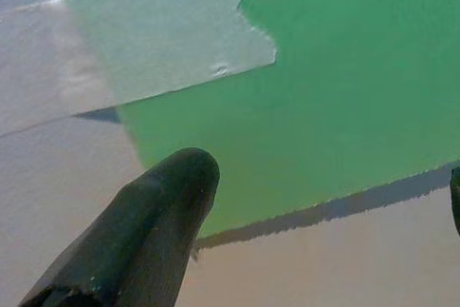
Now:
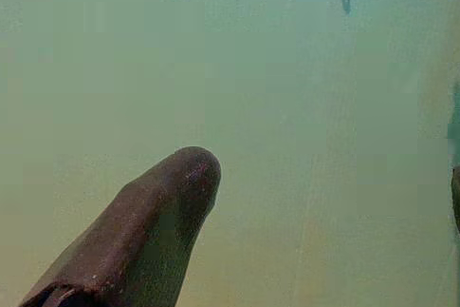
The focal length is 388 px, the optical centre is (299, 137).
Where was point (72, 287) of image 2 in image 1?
on the gripper
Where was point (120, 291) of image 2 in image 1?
on the gripper
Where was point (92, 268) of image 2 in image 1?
on the gripper
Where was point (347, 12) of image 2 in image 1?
out of view
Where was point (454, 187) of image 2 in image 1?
on the gripper
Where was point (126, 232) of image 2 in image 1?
on the gripper
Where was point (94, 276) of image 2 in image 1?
on the gripper
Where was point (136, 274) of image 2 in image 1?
on the gripper
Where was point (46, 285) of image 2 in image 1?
on the gripper
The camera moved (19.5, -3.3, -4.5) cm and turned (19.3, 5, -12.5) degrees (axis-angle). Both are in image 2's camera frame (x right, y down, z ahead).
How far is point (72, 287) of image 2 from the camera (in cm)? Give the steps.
Match in image 1: it moves with the camera, so can't triangulate
Depth by eye ≈ 5.6 cm
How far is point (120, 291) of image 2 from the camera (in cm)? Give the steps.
Match in image 1: it moves with the camera, so can't triangulate
Depth by eye ≈ 6.0 cm
